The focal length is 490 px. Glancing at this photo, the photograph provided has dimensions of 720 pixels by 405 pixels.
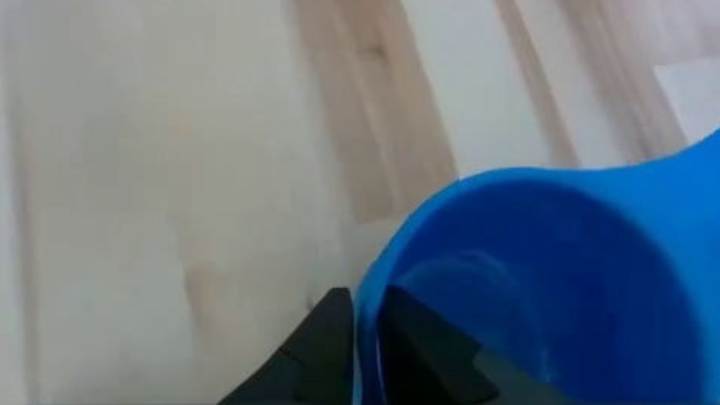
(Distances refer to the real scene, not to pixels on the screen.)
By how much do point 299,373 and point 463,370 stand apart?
0.073 feet

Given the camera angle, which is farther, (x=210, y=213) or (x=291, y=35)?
(x=291, y=35)

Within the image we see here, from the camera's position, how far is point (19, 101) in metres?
0.142

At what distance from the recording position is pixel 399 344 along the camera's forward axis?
0.082m

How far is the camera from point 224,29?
167 mm

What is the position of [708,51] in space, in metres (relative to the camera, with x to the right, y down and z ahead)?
(0.139, -0.061, 0.212)

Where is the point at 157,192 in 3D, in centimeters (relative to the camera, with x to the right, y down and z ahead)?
(-6.1, -0.3, 14.3)

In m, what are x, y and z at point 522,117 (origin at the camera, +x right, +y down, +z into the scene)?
(0.057, -0.030, 0.181)

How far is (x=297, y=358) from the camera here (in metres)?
0.070

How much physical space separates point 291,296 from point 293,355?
71 millimetres

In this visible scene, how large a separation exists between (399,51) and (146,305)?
0.120m

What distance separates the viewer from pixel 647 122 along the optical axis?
0.192 meters

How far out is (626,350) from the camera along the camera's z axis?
13.1 cm

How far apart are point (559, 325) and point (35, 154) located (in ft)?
0.518

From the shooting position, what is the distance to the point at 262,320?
0.137 metres

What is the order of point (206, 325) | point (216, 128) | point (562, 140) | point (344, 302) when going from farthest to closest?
point (562, 140)
point (216, 128)
point (206, 325)
point (344, 302)

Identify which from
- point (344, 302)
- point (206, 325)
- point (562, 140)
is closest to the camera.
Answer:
point (344, 302)

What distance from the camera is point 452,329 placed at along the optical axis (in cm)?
8.3

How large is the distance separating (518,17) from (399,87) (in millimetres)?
60

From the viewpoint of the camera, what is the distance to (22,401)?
0.116m

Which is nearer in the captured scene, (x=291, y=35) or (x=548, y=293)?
(x=548, y=293)
